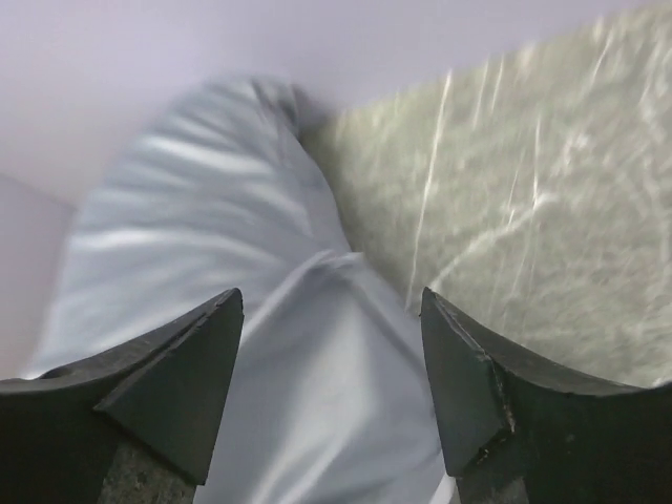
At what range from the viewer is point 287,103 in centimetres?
53.1

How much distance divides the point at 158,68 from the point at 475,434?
564 mm

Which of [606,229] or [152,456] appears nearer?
[152,456]

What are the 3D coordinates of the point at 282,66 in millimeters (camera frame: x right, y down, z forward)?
(-76, -226, 507)

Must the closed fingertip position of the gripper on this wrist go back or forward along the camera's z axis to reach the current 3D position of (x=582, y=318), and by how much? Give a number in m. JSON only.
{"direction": "forward", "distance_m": 0.212}

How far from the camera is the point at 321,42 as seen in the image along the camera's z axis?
473 millimetres

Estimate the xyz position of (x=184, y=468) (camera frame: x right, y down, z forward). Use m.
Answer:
(-0.038, 0.052, 0.098)

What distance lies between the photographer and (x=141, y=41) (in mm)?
474

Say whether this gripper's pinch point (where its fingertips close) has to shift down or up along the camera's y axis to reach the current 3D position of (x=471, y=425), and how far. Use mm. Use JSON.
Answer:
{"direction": "down", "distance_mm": 20}

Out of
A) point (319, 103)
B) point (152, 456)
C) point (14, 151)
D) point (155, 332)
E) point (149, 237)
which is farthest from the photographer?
point (14, 151)

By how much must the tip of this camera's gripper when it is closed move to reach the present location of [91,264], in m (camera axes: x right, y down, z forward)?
(-0.214, -0.006, 0.206)

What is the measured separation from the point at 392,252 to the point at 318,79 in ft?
0.800

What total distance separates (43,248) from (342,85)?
0.677 meters

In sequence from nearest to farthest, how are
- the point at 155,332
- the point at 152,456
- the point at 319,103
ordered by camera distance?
the point at 152,456
the point at 155,332
the point at 319,103

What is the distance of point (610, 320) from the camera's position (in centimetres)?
35.0

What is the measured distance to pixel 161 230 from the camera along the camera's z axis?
14.07 inches

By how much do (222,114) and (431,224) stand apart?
265mm

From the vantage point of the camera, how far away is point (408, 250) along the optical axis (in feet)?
1.527

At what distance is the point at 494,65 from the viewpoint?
1.593 feet

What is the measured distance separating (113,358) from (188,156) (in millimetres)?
362

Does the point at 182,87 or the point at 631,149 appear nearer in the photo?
the point at 631,149

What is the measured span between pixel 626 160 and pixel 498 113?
0.458 feet

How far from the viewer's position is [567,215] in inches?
15.49

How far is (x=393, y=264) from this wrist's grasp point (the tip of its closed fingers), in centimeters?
32.6

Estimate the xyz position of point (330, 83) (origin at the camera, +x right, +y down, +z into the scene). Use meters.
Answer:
(-0.018, -0.215, 0.533)

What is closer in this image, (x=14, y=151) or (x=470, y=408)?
(x=470, y=408)

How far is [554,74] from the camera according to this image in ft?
1.459
